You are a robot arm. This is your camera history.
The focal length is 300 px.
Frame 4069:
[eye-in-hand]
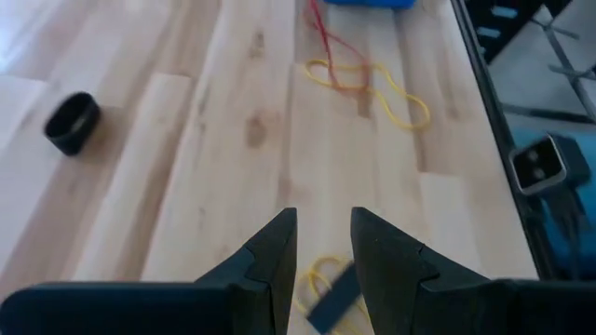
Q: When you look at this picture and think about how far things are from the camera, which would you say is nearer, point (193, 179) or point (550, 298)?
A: Point (550, 298).
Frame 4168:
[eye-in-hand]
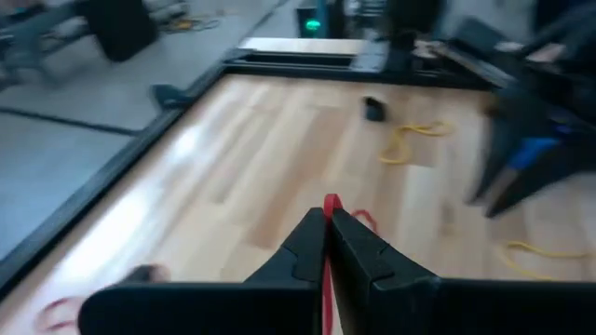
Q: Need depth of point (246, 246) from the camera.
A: ~353 millimeters.
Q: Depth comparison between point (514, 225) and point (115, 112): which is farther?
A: Point (115, 112).
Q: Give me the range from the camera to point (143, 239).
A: ~380 millimeters.
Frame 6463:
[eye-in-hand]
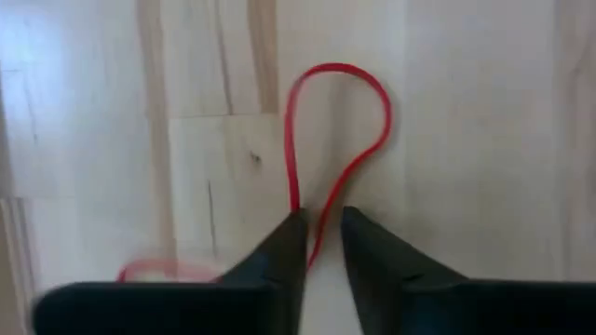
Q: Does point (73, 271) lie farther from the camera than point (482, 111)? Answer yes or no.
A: Yes.
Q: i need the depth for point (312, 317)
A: ~110 millimeters.
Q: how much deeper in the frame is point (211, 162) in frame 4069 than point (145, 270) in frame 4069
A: ~48 millimeters.
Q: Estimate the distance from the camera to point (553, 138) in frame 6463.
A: ~93 millimeters.
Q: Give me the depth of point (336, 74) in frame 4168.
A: ~584 millimeters.
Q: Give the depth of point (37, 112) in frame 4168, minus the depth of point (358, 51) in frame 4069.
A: 2243 millimeters.
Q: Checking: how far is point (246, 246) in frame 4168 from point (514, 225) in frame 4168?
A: ~300 millimeters.
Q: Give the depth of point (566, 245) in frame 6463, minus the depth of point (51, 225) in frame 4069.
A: -119 millimeters.
